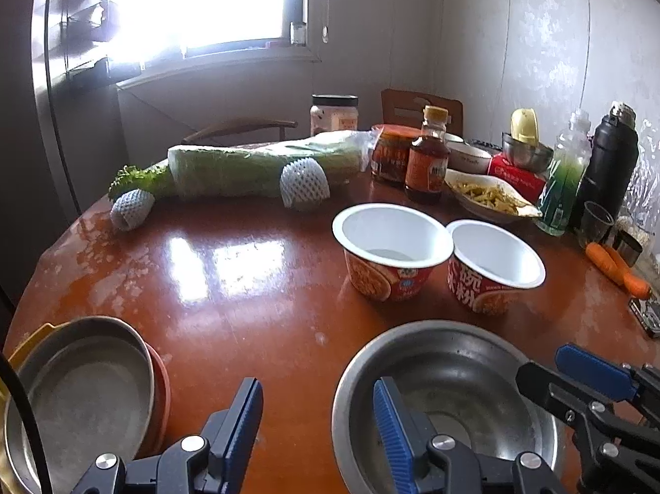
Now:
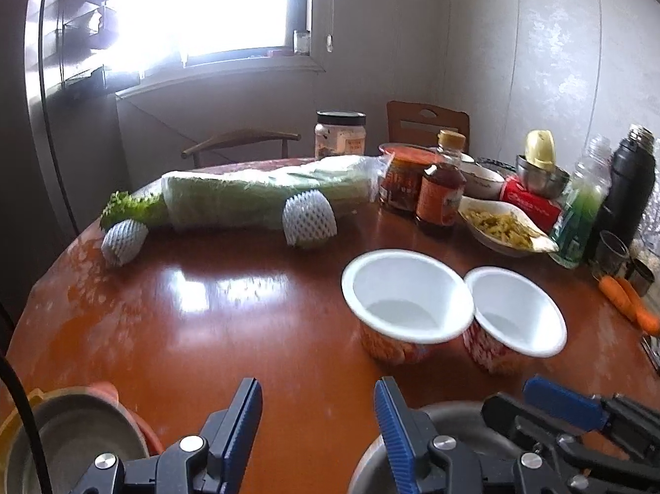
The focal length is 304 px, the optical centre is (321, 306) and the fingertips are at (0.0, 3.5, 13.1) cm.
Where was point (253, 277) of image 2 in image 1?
[253, 234]
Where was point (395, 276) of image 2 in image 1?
[382, 224]
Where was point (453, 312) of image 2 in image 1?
[435, 251]
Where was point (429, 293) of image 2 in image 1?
[414, 239]
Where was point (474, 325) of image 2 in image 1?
[456, 264]
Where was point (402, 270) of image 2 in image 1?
[389, 219]
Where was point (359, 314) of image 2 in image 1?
[347, 248]
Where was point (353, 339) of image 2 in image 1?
[345, 283]
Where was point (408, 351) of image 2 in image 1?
[394, 282]
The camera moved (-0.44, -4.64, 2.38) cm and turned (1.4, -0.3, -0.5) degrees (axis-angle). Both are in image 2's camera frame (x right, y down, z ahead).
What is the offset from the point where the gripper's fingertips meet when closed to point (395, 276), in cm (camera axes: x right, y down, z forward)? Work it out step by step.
In image 1: (382, 224)
Lens distortion: small
Without the rotation = (382, 224) rotated by (-1.4, 0.3, 0.5) degrees = (384, 232)
Shift in y = 232 - 276 = -44 px
Pixels from centre = 232 - 306 = -74 px
Depth = (focal length * move down - pixels from centre * move ahead) / shift = (304 * (-4.64) - (-74) * 2.38) / (-44) = (-1410.56 - (-176.12)) / (-44) = -1234.44 / (-44) = 28.1 cm
Right of the camera ~ 7.1 cm
Down from the camera ~ -2.9 cm
From the fingertips = (right, down, depth) - fingertips = (7.1, -2.9, 28.1) - (0.0, 3.5, 13.1) = (7.1, -6.4, 15.0) cm
Between the fingers? no
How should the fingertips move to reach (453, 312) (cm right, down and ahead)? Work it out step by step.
In image 1: (435, 251)
Lens distortion: too large to triangulate
Depth by eye ~ 23.7 cm
Right of the camera ~ 11.1 cm
Down from the camera ~ 0.5 cm
From the fingertips = (right, down, depth) - fingertips = (11.1, 0.5, 23.7) - (0.0, 3.5, 13.1) = (11.1, -3.0, 10.6) cm
Between the fingers? no
